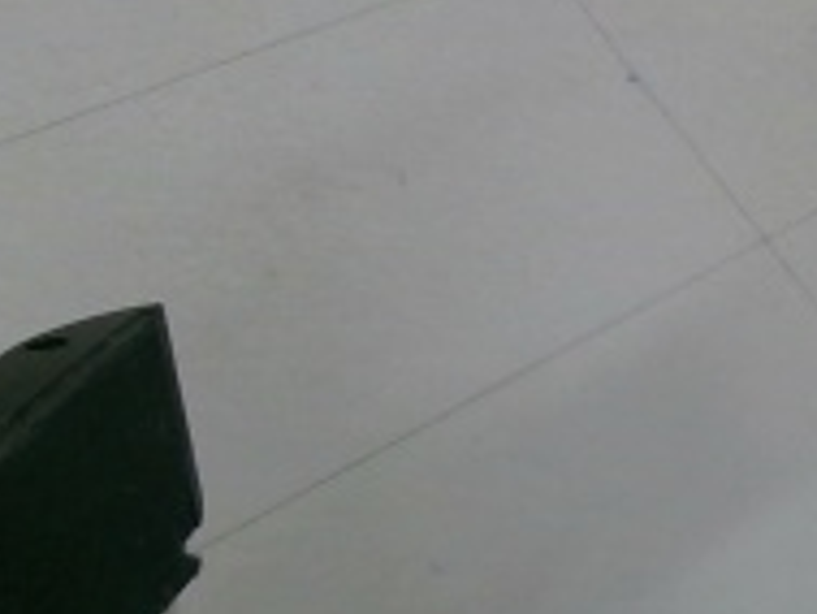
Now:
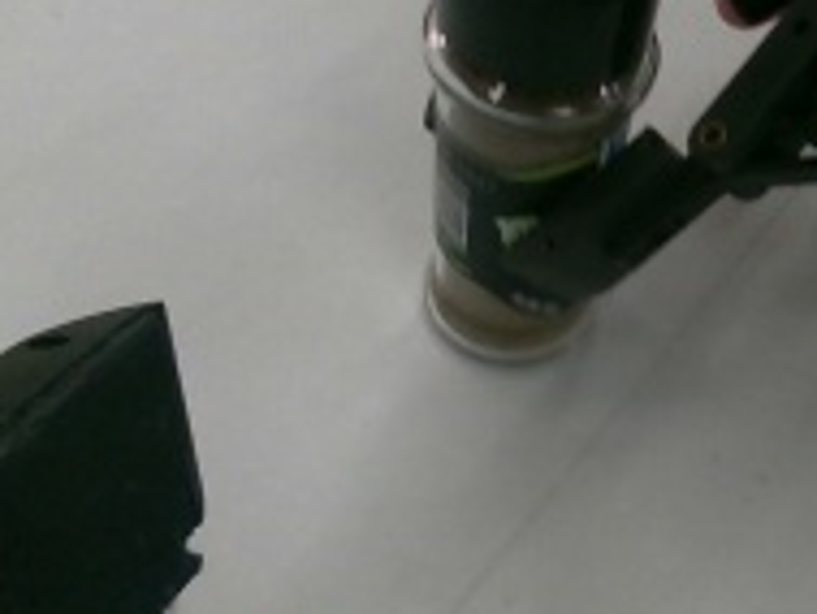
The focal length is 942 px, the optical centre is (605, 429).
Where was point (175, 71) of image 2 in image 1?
out of view
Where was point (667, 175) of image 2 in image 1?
moved
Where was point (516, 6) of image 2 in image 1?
moved
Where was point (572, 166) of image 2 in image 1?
moved
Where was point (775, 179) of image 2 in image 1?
moved
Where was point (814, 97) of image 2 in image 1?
moved
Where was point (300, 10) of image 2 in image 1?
out of view
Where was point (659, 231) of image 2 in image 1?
moved
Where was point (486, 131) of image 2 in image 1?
moved
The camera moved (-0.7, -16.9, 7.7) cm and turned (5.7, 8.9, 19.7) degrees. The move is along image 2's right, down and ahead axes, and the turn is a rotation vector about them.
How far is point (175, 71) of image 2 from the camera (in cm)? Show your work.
Same point in image 1: out of view, so can't triangulate
Estimated depth ≈ 25.4 cm
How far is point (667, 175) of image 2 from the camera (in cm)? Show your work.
Same point in image 1: it moved, so can't triangulate
Estimated depth ≈ 17.2 cm
